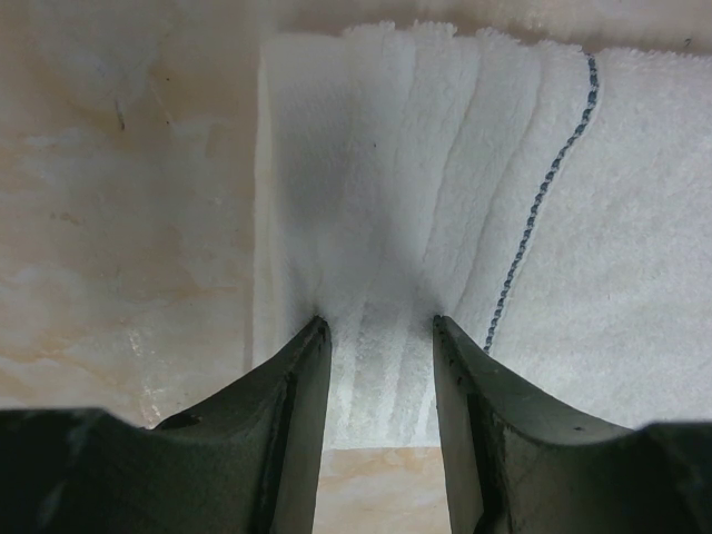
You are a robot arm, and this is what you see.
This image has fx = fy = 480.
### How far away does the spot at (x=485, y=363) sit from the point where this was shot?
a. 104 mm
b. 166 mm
a.

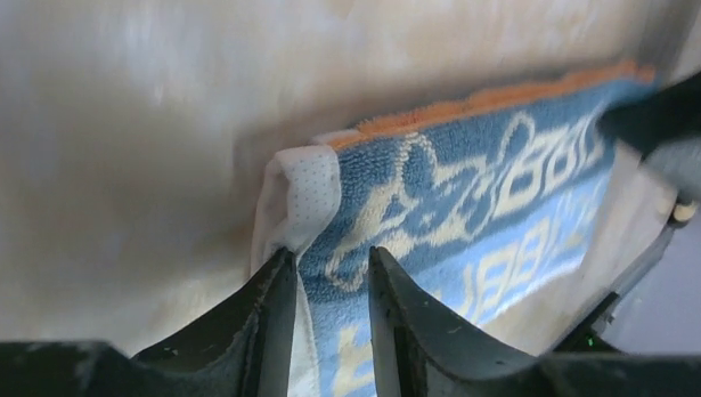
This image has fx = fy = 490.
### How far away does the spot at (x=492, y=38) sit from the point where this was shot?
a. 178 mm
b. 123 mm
a.

